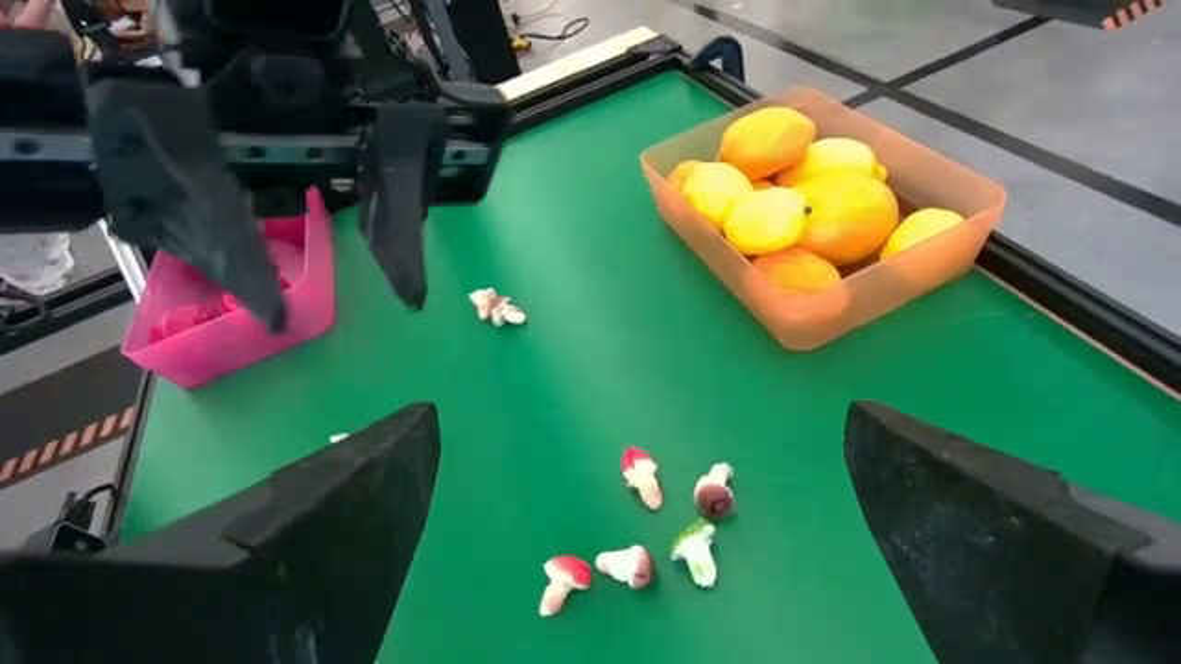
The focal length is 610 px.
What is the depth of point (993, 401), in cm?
39.0
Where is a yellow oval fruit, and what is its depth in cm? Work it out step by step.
Pixel: (768, 137)
Endpoints: (753, 113), (780, 168)
Span in the image = √((780 - 753)² + (168 - 113)²) = 61 px
Actual span ≈ 5.4 cm
Distance from the camera = focal length × actual span / span in the image = 610 × 5.4 / 61 = 54.0 cm
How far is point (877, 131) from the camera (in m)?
0.514
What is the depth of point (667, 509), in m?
0.393
